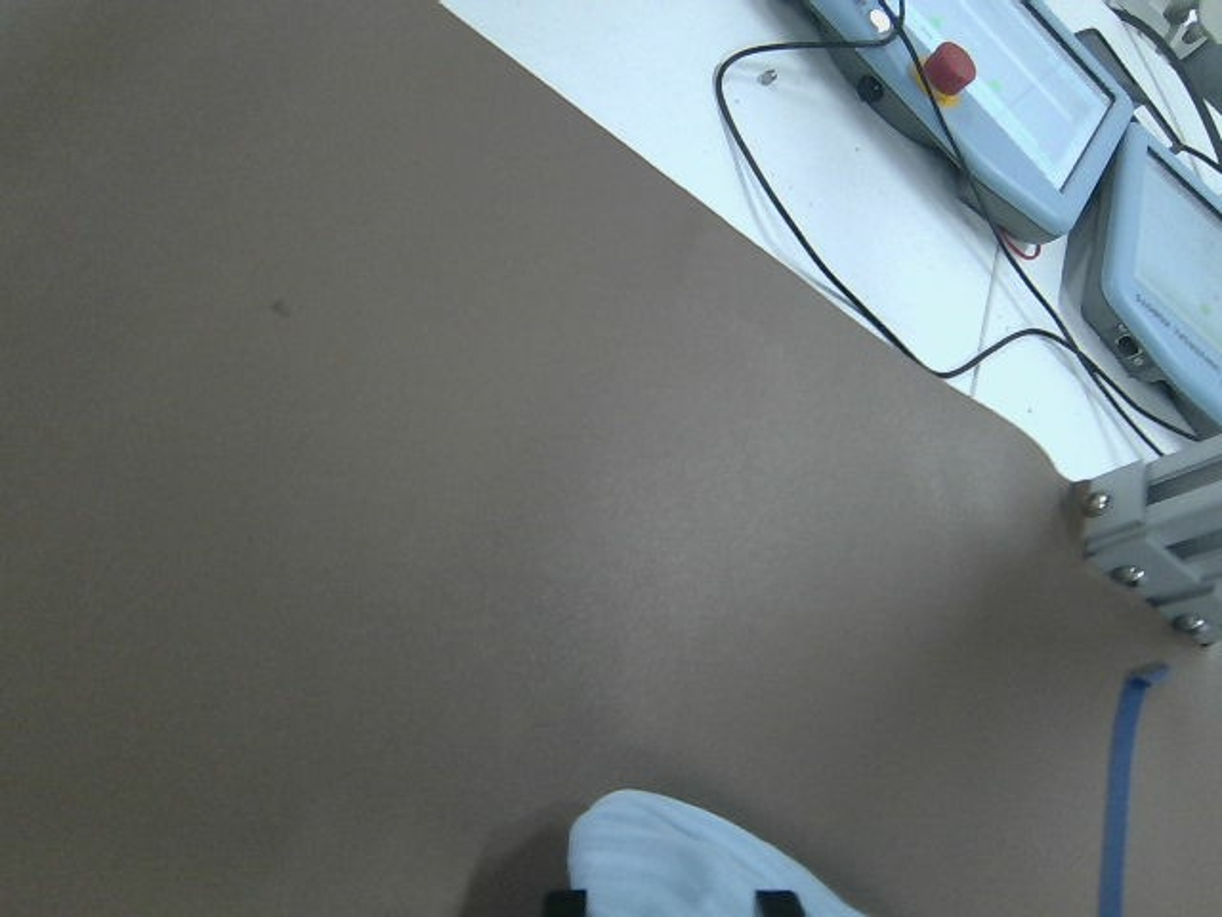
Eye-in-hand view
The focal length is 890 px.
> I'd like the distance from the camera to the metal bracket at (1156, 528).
0.285 meters.
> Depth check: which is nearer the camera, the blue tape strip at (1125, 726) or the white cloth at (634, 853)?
The white cloth.
